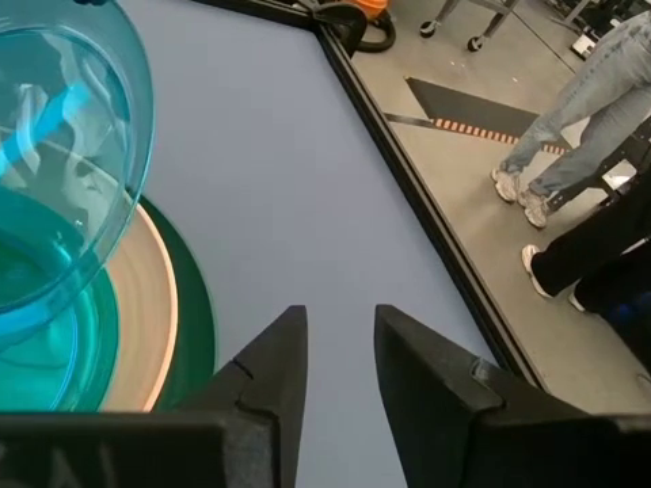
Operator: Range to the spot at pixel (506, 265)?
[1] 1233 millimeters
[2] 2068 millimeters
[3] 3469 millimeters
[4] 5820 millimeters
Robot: 2
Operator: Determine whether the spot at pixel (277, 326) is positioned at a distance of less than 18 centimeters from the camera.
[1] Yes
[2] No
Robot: 1
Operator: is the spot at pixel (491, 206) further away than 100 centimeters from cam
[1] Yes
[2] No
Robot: 1
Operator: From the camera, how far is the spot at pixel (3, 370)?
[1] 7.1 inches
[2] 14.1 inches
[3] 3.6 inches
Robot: 1
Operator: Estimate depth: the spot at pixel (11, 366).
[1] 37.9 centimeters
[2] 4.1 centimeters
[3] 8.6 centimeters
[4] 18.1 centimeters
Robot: 4
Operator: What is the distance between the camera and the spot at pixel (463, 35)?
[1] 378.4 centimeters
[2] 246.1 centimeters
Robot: 1
